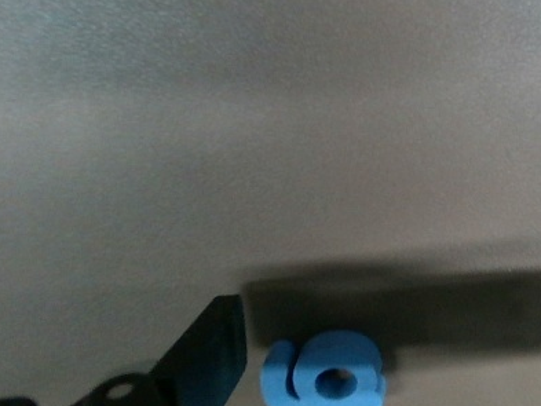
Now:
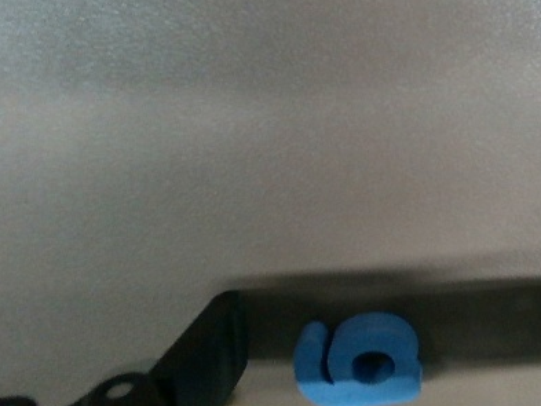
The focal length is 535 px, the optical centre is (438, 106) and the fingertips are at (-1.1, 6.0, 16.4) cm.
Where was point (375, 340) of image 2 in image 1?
[339, 358]
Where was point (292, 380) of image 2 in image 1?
[261, 395]
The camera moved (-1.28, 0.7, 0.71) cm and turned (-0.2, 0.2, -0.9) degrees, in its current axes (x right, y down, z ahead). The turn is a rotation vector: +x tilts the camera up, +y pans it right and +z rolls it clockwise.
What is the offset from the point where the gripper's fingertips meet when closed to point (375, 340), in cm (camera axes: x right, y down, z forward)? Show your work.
Match in image 1: (339, 358)
Lens distortion: small
Without the rotation = (339, 358) rotated by (0.2, -0.2, 0.9) degrees = (333, 354)
Parallax in x = 333 − 375 = -42 px
Pixels from centre = 333 − 438 = -105 px
Depth = (focal length × move right − pixels from centre × move ahead) ÷ parallax = (535 × (-1.28) − (-105) × 0.71) ÷ (-42) = (-684.8 − (-74.55)) ÷ (-42) = -610.25 ÷ (-42) = 14.5 cm
Right of the camera = (x − centre x) × depth ÷ focal length = (375 − 438) × 14.5 ÷ 535 = -1.7 cm
Down from the camera = (y − centre y) × depth ÷ focal length = (340 − 106) × 14.5 ÷ 535 = 6.3 cm
From the fingertips = (right, down, depth) − fingertips = (-1.7, 6.3, 14.5) − (-1.1, 6.0, 16.4) = (-0.6, 0.3, -1.9) cm
Between the fingers? yes
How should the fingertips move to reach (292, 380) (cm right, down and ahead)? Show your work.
Match in image 1: (261, 395)
Lens distortion: small
Without the rotation = (261, 395) rotated by (0.2, -0.2, 0.9) degrees = (255, 390)
Parallax in x = 255 − 292 = -37 px
Pixels from centre = 255 − 438 = -183 px
Depth = (focal length × move right − pixels from centre × move ahead) ÷ parallax = (535 × (-1.28) − (-183) × 0.71) ÷ (-37) = (-684.8 − (-129.93)) ÷ (-37) = -554.87 ÷ (-37) = 15.0 cm
Right of the camera = (x − centre x) × depth ÷ focal length = (292 − 438) × 15.0 ÷ 535 = -4.1 cm
Down from the camera = (y − centre y) × depth ÷ focal length = (380 − 106) × 15.0 ÷ 535 = 7.7 cm
From the fingertips = (right, down, depth) − fingertips = (-4.1, 7.7, 15.0) − (-1.1, 6.0, 16.4) = (-3.0, 1.7, -1.4) cm
Between the fingers? maybe
